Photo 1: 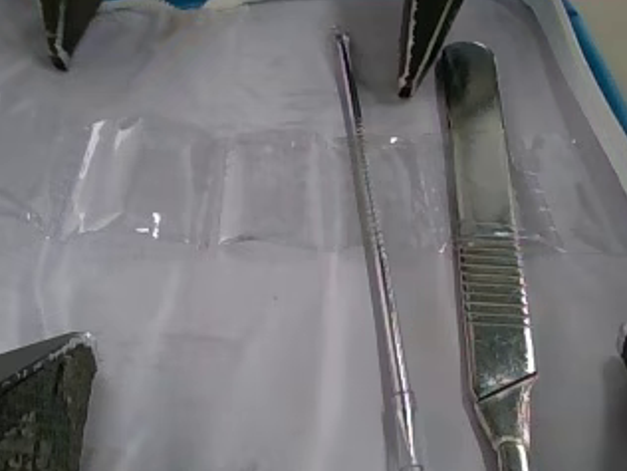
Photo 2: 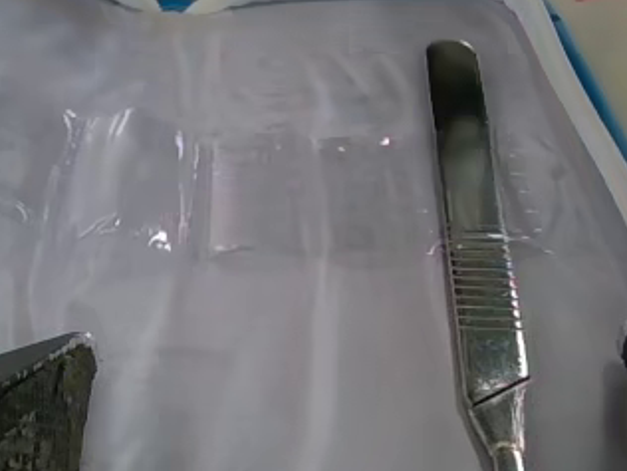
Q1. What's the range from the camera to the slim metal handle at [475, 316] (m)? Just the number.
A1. 0.105

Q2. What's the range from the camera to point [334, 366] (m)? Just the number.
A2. 0.101

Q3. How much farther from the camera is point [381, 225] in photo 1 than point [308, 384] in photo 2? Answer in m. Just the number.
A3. 0.020

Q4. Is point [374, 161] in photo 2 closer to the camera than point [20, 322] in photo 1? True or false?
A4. false

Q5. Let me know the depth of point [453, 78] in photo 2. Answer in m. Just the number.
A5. 0.146

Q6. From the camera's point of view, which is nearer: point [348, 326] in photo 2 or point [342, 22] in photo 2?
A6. point [348, 326] in photo 2

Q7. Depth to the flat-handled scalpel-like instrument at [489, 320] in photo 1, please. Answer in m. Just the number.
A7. 0.104

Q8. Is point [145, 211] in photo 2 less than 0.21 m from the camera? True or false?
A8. true

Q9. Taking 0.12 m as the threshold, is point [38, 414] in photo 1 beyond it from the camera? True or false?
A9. false

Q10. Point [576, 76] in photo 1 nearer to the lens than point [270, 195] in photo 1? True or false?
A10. false

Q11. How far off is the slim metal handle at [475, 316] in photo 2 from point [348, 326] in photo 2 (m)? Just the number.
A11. 0.017

